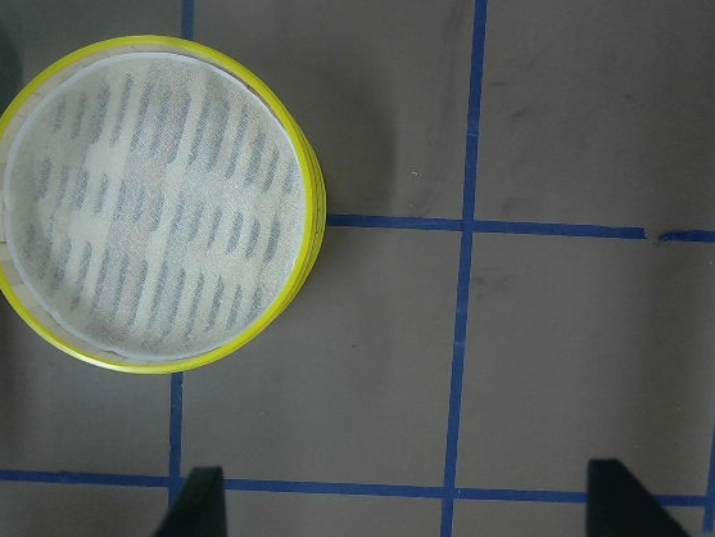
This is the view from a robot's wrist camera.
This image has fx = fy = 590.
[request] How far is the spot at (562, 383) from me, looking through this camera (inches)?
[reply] 20.6 inches
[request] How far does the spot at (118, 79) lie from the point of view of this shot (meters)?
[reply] 0.403 meters
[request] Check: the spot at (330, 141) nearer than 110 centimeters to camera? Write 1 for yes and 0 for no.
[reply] 1
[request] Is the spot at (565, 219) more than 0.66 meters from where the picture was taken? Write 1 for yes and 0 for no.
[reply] 0
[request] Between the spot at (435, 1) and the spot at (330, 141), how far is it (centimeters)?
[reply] 14.4 centimeters
